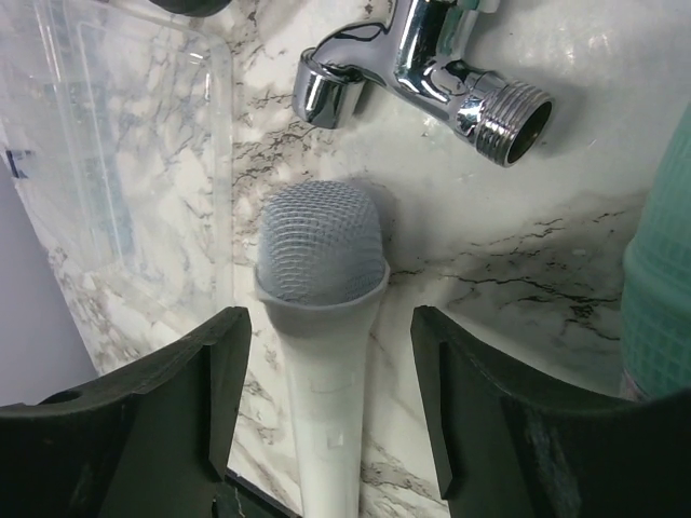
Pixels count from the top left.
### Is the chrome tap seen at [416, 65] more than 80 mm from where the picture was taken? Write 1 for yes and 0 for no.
1

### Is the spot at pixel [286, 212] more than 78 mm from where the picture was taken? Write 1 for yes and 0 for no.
1

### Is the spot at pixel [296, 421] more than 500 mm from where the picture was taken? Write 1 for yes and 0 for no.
0

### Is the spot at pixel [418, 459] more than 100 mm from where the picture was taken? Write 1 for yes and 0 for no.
1

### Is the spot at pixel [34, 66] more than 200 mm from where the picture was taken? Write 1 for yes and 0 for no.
1

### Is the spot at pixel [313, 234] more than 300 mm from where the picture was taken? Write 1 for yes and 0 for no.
0

